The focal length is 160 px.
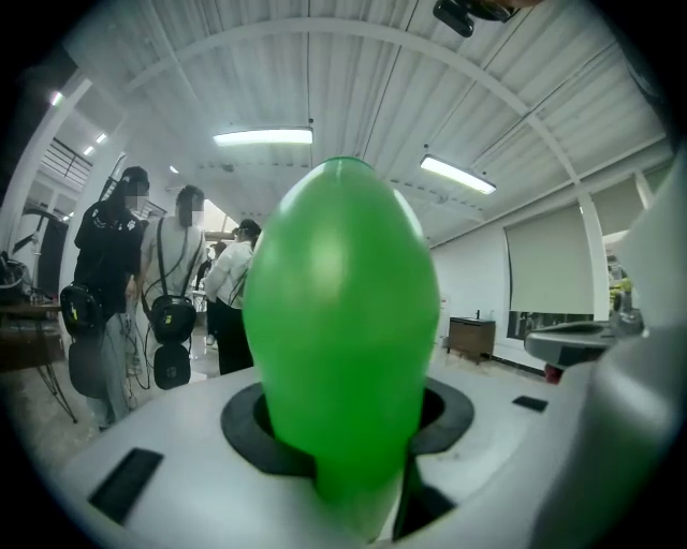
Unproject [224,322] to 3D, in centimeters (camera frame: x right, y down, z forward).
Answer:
(-88.3, 35.5, 102.0)

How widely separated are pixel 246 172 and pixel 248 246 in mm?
2019

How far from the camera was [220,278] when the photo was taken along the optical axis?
995 millimetres

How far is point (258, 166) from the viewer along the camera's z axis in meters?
2.201

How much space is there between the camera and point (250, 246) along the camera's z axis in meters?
1.171

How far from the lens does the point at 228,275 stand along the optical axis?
1.023 m

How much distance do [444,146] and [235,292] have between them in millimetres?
2720

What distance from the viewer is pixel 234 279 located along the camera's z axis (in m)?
1.034

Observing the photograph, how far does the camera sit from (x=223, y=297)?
1.014 m

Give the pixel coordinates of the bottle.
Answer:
[344, 323]

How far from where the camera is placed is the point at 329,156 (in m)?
2.016

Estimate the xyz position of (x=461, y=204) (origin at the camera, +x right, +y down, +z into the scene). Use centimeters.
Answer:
(221.2, -133.4, 253.7)

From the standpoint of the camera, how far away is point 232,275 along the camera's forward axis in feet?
3.376
